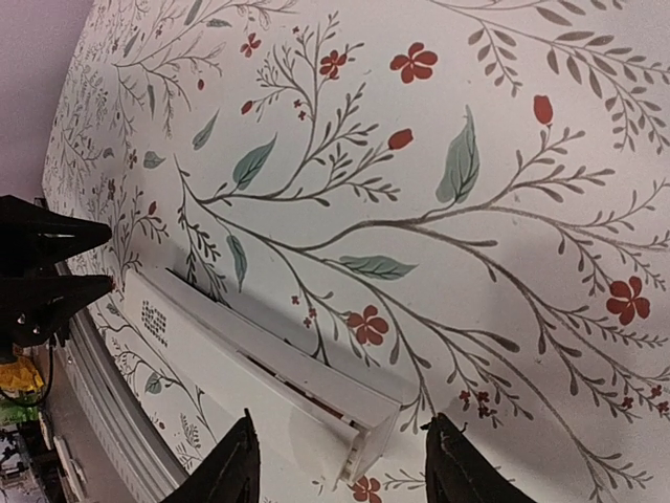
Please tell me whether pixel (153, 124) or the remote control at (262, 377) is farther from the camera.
pixel (153, 124)
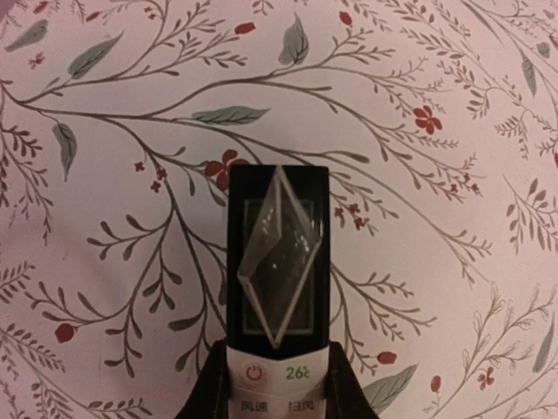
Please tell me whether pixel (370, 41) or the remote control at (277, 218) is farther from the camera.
pixel (370, 41)
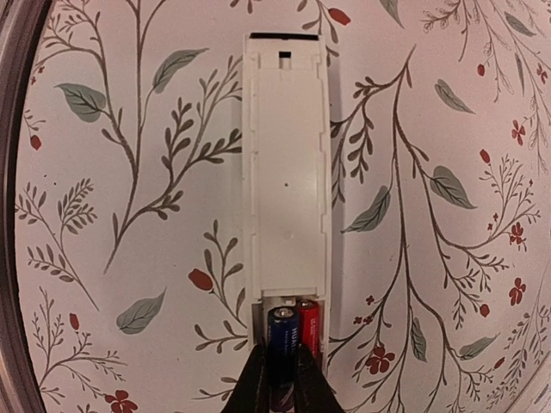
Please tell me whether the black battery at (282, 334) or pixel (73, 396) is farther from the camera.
pixel (73, 396)
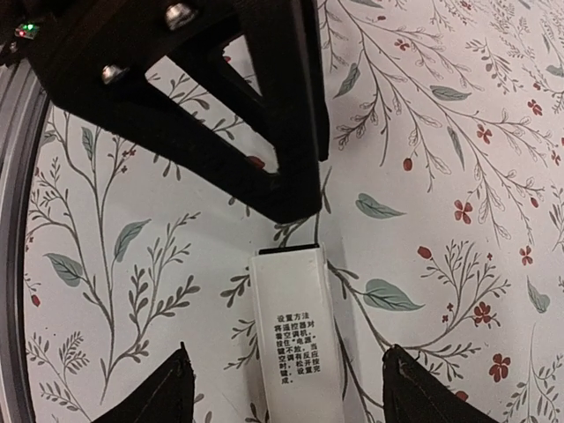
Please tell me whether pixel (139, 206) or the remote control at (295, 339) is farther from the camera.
pixel (139, 206)
